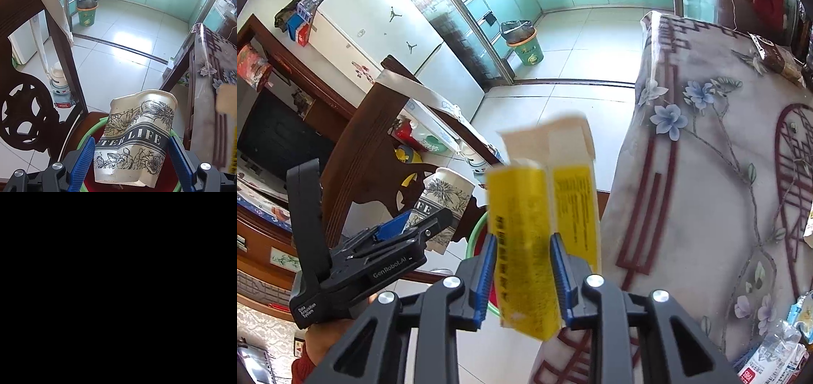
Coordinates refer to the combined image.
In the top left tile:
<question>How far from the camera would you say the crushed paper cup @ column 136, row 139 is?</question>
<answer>Looks like 9.7 centimeters.</answer>
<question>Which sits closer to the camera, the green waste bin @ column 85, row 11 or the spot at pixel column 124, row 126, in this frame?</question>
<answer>Looks like the spot at pixel column 124, row 126.</answer>
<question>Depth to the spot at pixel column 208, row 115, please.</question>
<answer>Roughly 26.4 centimeters from the viewpoint.</answer>
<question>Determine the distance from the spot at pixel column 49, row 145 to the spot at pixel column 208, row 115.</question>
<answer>Best guess: 42.9 centimeters.</answer>
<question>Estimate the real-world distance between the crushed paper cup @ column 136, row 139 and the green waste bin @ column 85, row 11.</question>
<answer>About 169.1 centimeters apart.</answer>
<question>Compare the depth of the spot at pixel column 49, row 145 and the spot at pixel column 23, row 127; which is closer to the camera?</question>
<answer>The spot at pixel column 23, row 127 is nearer.</answer>
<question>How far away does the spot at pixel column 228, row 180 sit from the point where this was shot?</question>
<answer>About 5.3 centimeters.</answer>
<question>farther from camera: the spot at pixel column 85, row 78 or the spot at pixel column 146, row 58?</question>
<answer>The spot at pixel column 146, row 58 is the more distant one.</answer>
